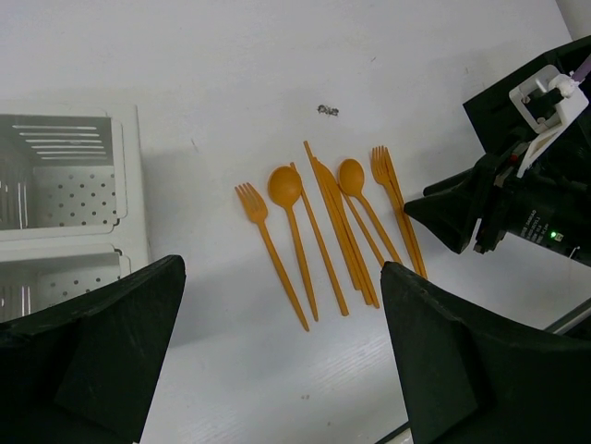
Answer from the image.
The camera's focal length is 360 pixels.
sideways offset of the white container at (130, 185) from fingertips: 0.106 m left
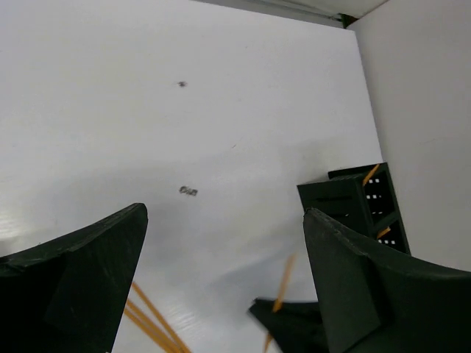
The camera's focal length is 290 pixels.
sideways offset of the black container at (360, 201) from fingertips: 0.203 m right
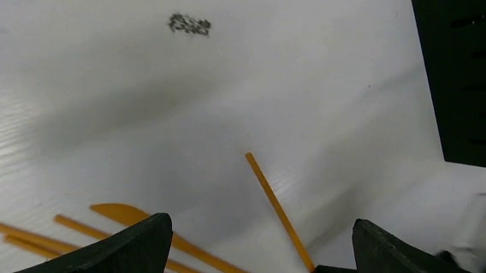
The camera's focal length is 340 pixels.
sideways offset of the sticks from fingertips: 0.062 m left
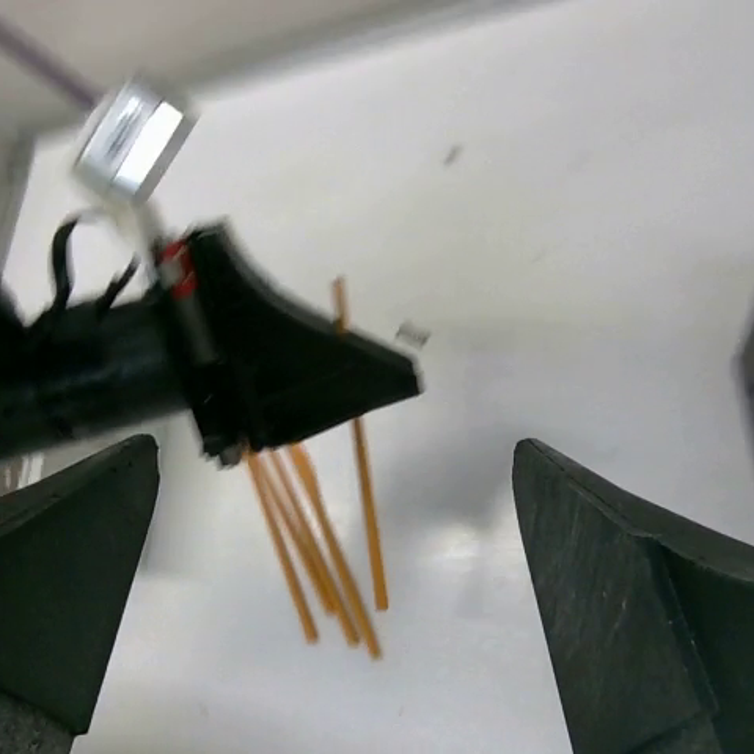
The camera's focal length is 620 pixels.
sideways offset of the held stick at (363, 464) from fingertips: 0.010 m right
